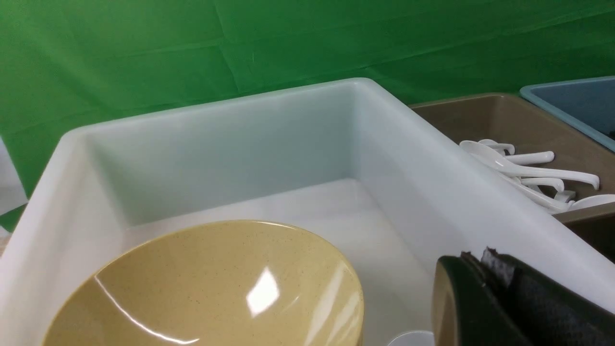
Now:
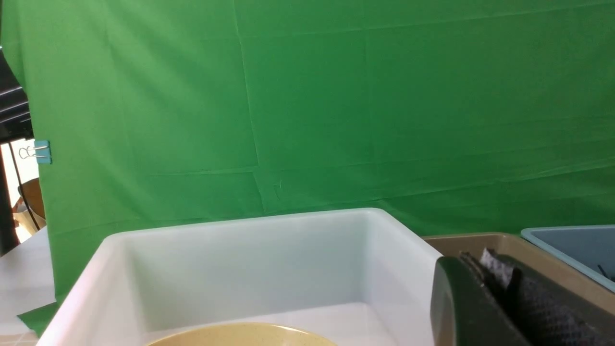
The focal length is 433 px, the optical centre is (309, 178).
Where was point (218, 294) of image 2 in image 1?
[200, 184]
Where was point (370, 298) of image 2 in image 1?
[359, 174]
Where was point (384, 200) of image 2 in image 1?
[371, 67]
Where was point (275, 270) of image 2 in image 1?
[257, 154]
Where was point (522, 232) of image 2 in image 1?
[522, 91]
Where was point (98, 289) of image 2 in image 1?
[60, 196]
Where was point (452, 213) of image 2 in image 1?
[447, 76]
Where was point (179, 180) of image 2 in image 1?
[135, 61]
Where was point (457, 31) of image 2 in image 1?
out of view
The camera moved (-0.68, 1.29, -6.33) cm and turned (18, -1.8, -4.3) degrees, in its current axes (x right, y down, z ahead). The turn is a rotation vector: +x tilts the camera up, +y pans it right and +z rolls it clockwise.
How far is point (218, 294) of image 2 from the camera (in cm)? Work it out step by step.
In image 1: (200, 184)
Lens distortion: small
Without the rotation = (200, 184) rotated by (-18, 1.8, 4.3) degrees = (204, 316)
Parallax in y = 316 - 294 = 22 px
Pixels from centre = 316 - 178 = 138 px
Depth = (focal length · move down - pixels from centre · move ahead) / parallax = (433 · 1.29 - 138 · (-6.33)) / 22 = (558.57 - (-873.54)) / 22 = 1432.11 / 22 = 65.1 cm
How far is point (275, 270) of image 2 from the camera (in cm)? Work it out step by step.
In image 1: (257, 154)
Lens distortion: small
Without the rotation = (257, 154) rotated by (-18, 1.8, 4.3) degrees = (266, 289)
Parallax in y = 289 - 270 = 19 px
Pixels from centre = 289 - 178 = 111 px
Depth = (focal length · move down - pixels from centre · move ahead) / parallax = (433 · 1.29 - 111 · (-6.33)) / 19 = (558.57 - (-702.63)) / 19 = 1261.2 / 19 = 66.4 cm
